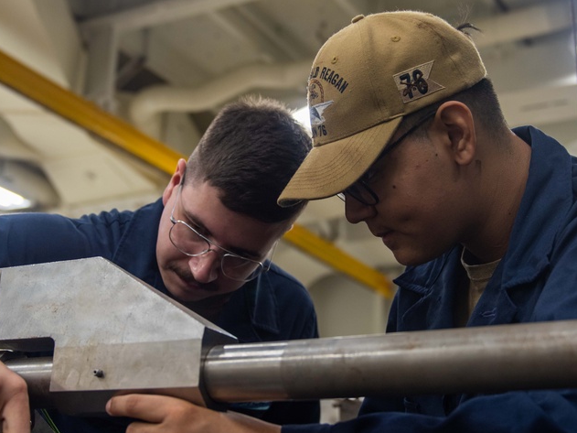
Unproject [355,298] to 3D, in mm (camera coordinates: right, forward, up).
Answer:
(592, 7765, -733)

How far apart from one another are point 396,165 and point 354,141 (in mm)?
68

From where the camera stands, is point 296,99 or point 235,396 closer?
point 235,396

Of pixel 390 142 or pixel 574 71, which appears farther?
pixel 574 71

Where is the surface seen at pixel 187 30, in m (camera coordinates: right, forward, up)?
(-0.65, 5.60, 1.21)

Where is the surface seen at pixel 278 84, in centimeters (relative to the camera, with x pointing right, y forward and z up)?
(-6, 529, 80)

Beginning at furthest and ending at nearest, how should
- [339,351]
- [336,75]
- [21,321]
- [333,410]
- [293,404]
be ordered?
[333,410] > [293,404] > [336,75] > [21,321] > [339,351]

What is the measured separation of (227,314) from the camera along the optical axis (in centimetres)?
176

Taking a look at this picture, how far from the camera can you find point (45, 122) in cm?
522

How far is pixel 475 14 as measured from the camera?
202 inches

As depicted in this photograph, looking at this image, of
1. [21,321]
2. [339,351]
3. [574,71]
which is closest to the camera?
[339,351]

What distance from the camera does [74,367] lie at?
3.21 feet

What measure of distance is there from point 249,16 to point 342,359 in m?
4.80

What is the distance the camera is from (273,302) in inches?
72.2

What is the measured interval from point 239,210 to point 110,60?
3.86 m

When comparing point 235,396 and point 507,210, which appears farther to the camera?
point 507,210

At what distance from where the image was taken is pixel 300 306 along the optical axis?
1893 mm

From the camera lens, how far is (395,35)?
1261 mm

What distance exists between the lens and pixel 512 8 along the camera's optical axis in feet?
16.5

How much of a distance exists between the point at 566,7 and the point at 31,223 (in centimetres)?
383

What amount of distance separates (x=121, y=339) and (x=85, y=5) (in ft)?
15.8

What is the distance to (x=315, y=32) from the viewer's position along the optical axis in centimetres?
555

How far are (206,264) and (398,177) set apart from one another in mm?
476
